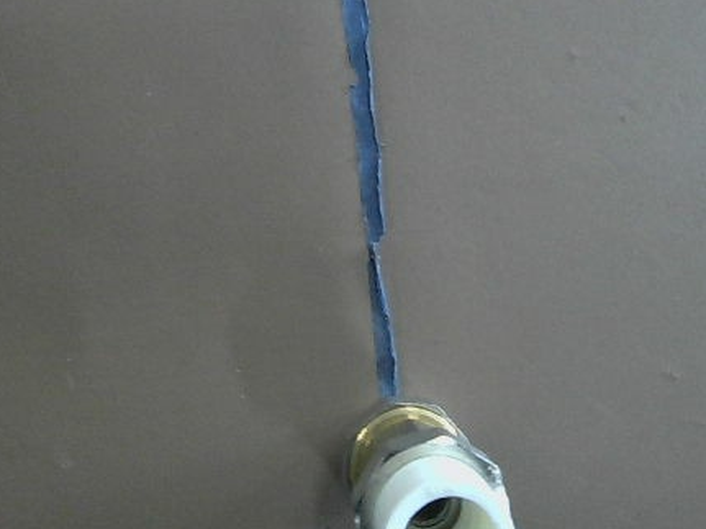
What depth does the camera see pixel (377, 118) at? (Unit: centimeters)
Answer:
Roughly 27.4 cm from the viewpoint.
Estimate the camera's range to pixel (48, 48). (Unit: centimeters)
Answer:
Around 26.7 cm.
From where this photo was taken, how far away is pixel (334, 243)? (Unit: centimeters)
Answer:
I'd say 27.5 cm.
what's the real distance pixel (490, 326) to pixel (334, 243)
(Unit: centimeters)
Answer:
The distance is about 6.5 cm.
In three-dimensional space, how far apart are pixel (48, 48) and pixel (377, 118)? (Unit: centimeters)
Answer:
Approximately 11.6 cm.
What's the camera depth reading for pixel (490, 326)? (Unit: centimeters)
Answer:
Somewhere near 27.9 cm.
Quick check: how far is pixel (490, 233) from pixel (238, 454)? (Unit: centimeters)
Answer:
That's roughly 12.0 cm.
